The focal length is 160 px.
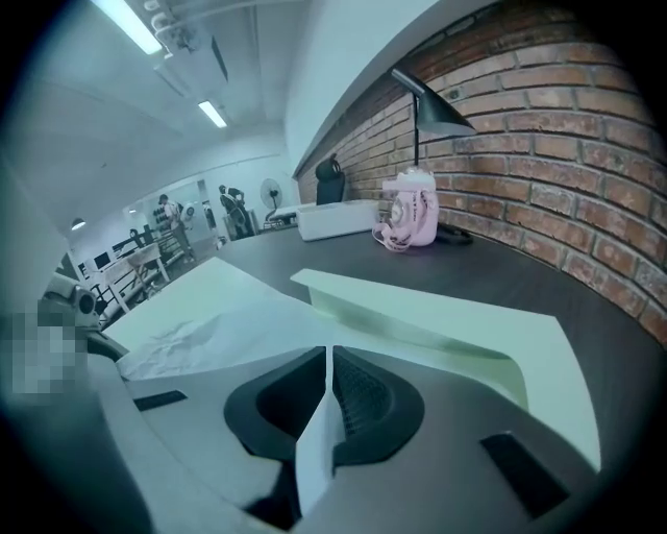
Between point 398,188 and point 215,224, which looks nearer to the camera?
point 398,188

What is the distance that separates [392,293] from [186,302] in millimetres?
308

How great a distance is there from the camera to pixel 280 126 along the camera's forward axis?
3.01 meters

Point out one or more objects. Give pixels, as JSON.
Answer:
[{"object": "brick wall", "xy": [584, 136]}, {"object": "black lamp", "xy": [427, 110]}]

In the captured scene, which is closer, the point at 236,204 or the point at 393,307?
the point at 393,307

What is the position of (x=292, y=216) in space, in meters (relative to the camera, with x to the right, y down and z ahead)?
(-0.367, -0.476, 1.413)

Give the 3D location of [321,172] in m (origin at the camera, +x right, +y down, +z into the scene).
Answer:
(-0.078, -0.733, 1.111)

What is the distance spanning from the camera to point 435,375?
0.372 feet

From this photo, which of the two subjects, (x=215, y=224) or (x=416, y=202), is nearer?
(x=416, y=202)

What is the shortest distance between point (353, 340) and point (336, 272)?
0.477 feet

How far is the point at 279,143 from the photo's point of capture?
3194mm

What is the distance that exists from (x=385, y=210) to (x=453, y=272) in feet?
2.19

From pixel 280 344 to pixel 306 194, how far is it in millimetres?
3214

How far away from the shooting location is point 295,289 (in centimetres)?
24.2

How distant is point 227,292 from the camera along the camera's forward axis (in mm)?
229

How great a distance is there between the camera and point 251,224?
338.6 cm

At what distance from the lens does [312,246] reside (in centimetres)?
41.9

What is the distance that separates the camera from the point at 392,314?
0.355ft
